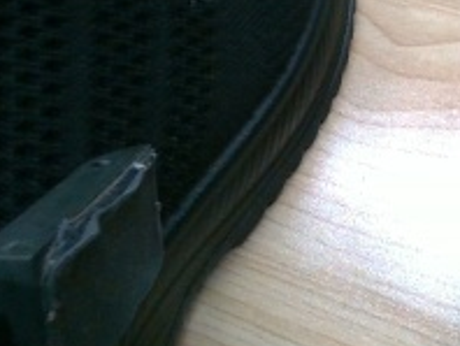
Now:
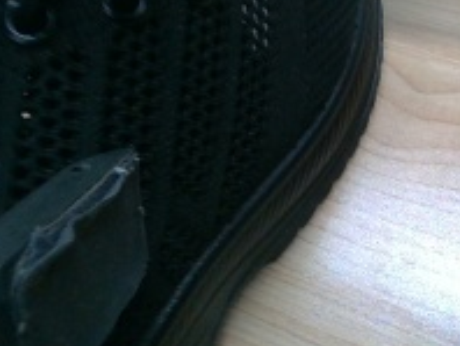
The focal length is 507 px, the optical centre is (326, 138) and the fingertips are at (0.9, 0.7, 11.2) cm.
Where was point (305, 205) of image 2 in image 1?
[270, 182]
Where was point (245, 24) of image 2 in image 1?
out of view
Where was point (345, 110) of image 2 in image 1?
[311, 71]
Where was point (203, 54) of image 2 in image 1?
[123, 14]
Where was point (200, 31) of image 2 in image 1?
out of view
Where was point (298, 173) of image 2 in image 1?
[258, 147]
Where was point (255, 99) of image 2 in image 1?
[198, 66]
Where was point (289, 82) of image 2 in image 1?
[240, 43]
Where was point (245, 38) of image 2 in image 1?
out of view
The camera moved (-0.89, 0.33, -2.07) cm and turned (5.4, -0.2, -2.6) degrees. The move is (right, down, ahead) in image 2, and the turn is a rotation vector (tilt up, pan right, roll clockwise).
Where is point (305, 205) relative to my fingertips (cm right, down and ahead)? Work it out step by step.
In image 1: (270, 182)
Lens distortion: small
With the camera's turn undone = (270, 182) rotated by (-5.4, 0.2, 2.6) degrees = (268, 228)
Disparity in x = 268 - 305 = -37 px
Pixels from centre = 268 - 326 = -58 px
Depth = (focal length * move right - pixels from centre * move ahead) / disparity = (507 * (-0.89) - (-58) * (-2.07)) / (-37) = (-451.23 - 120.06) / (-37) = -571.29 / (-37) = 15.4 cm
Right of the camera = (x - centre x) * depth / focal length = (305 - 326) * 15.4 / 507 = -0.6 cm
Down from the camera = (y - centre y) * depth / focal length = (205 - 138) * 15.4 / 507 = 2.0 cm
From the fingertips = (right, down, depth) - fingertips = (-0.6, 2.0, 15.4) - (0.9, 0.7, 11.2) = (-1.5, 1.3, 4.2) cm
Between the fingers? no
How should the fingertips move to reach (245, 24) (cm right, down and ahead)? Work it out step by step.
In image 1: out of view, so can't triangulate
Estimated depth ~ 12.9 cm
Right of the camera = (x - centre x) * depth / focal length = (245 - 326) * 12.9 / 507 = -2.1 cm
Down from the camera = (y - centre y) * depth / focal length = (24 - 138) * 12.9 / 507 = -2.9 cm
From the fingertips = (right, down, depth) - fingertips = (-2.1, -2.9, 12.9) - (0.9, 0.7, 11.2) = (-3.0, -3.6, 1.7) cm
Between the fingers? no
